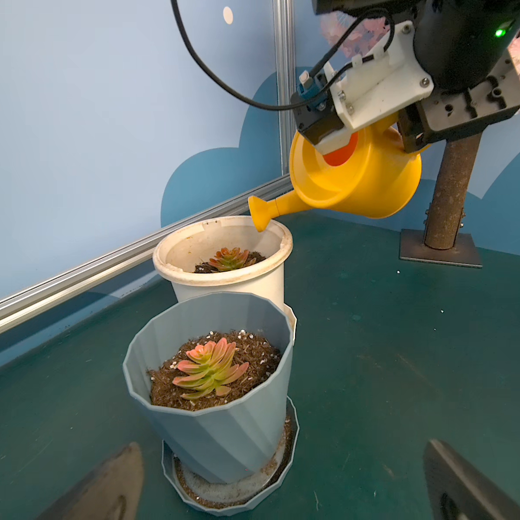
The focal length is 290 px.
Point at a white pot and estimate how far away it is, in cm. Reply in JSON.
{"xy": [235, 285], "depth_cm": 29.9}
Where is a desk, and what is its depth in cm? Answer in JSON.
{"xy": [459, 360], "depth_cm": 37.1}
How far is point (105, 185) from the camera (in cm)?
46.1
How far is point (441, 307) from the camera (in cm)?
45.6
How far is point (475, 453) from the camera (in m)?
0.282
